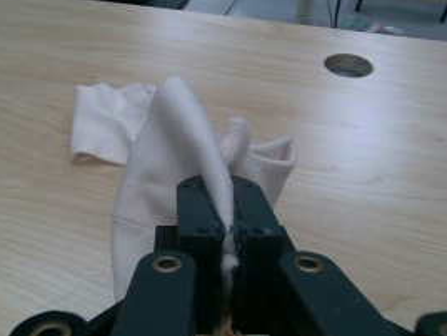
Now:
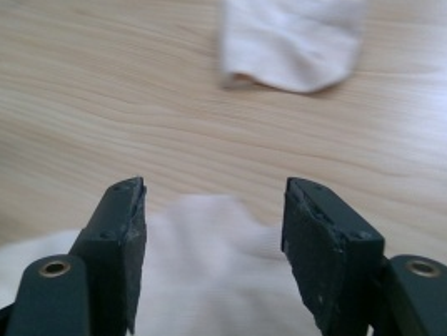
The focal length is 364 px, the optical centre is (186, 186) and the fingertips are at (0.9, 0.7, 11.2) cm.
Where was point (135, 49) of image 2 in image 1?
[5, 126]
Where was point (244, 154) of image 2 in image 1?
[79, 221]
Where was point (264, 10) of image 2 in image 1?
[106, 98]
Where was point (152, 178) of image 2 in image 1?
[4, 244]
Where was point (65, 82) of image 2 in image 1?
out of view
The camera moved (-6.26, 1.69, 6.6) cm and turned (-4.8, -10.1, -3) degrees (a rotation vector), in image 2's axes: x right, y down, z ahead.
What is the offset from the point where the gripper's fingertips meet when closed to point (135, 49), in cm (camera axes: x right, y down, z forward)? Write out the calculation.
Same point in image 1: (5, 126)
Lens distortion: small
With the camera's turn undone = (5, 126) rotated by (4.8, 10.1, 3) degrees = (81, 92)
Parallax in x = 81 - 135 = -54 px
Pixels from centre = 81 - 186 = -105 px
Depth = (focal length * move right - pixels from centre * move ahead) / parallax = (364 * (-6.26) - (-105) * 6.6) / (-54) = (-2278.64 - (-693)) / (-54) = -1585.64 / (-54) = 29.4 cm
Right of the camera = (x - centre x) * depth / focal length = (135 - 186) * 29.4 / 364 = -4.1 cm
Down from the camera = (y - centre y) * depth / focal length = (49 - 186) * 29.4 / 364 = -11.1 cm
From the fingertips = (right, down, depth) - fingertips = (-4.1, -11.1, 29.4) - (0.9, 0.7, 11.2) = (-5.0, -11.8, 18.2) cm
Between the fingers? no
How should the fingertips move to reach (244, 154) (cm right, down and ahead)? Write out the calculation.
Same point in image 1: (79, 221)
Lens distortion: small
With the camera's turn undone = (79, 221) rotated by (4.8, 10.1, 3) degrees = (145, 186)
Parallax in x = 145 - 244 = -99 px
Pixels from centre = 145 - 186 = -41 px
Depth = (focal length * move right - pixels from centre * move ahead) / parallax = (364 * (-6.26) - (-41) * 6.6) / (-99) = (-2278.64 - (-270.6)) / (-99) = -2008.04 / (-99) = 20.3 cm
Right of the camera = (x - centre x) * depth / focal length = (244 - 186) * 20.3 / 364 = 3.2 cm
Down from the camera = (y - centre y) * depth / focal length = (154 - 186) * 20.3 / 364 = -1.8 cm
From the fingertips = (right, down, depth) - fingertips = (3.2, -1.8, 20.3) - (0.9, 0.7, 11.2) = (2.3, -2.5, 9.1) cm
Between the fingers? no
